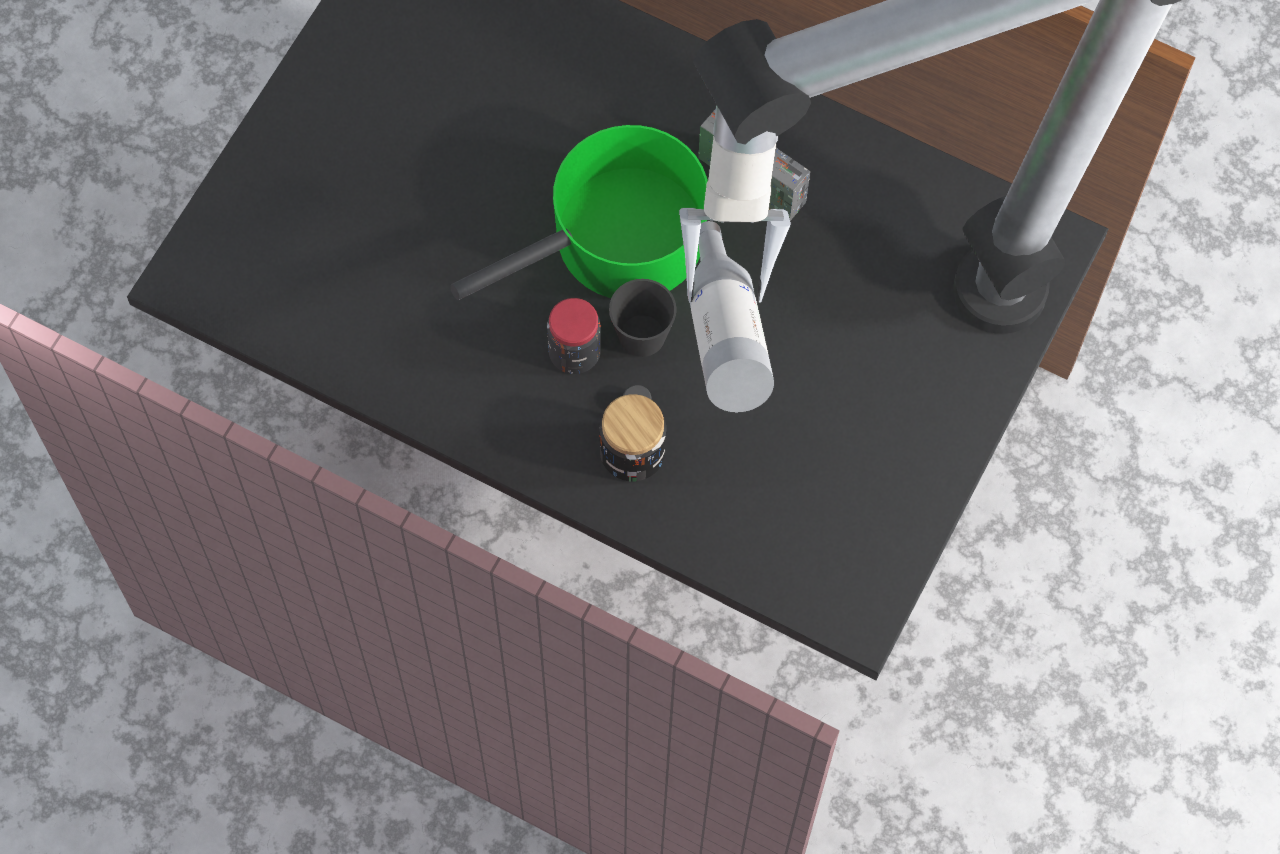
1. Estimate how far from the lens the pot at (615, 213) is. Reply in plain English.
The photo places the pot at (615, 213) at a depth of 3.67 m.
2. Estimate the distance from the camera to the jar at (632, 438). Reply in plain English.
Seen from the camera, the jar at (632, 438) lies at a depth of 3.45 m.
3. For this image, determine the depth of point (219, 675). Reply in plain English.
Point (219, 675) has a depth from the camera of 4.28 m.
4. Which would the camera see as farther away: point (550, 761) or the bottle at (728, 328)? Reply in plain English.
Comparing how far point (550, 761) and the bottle at (728, 328) are from the camera, the farther is point (550, 761).
